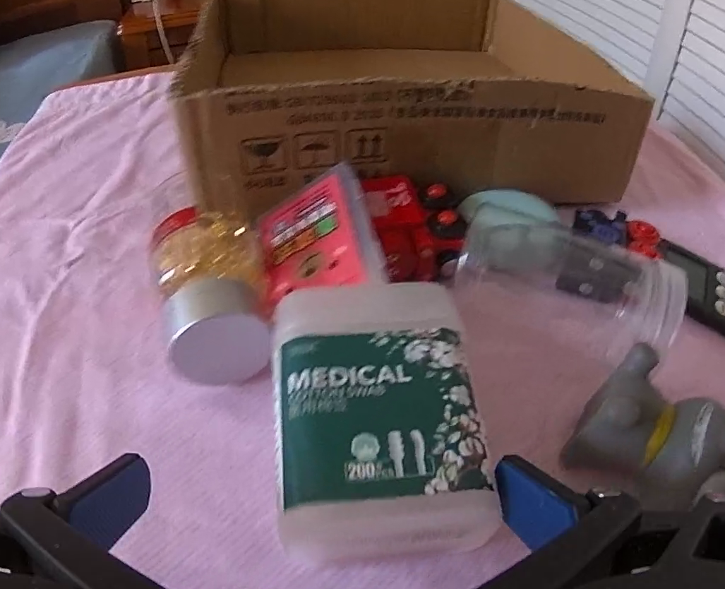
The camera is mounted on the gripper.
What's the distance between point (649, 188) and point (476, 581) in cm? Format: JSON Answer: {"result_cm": 29.6}
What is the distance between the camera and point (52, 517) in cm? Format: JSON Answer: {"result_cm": 7.5}
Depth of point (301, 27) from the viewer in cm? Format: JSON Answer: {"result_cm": 41.8}
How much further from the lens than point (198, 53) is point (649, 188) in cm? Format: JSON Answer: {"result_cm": 5.9}
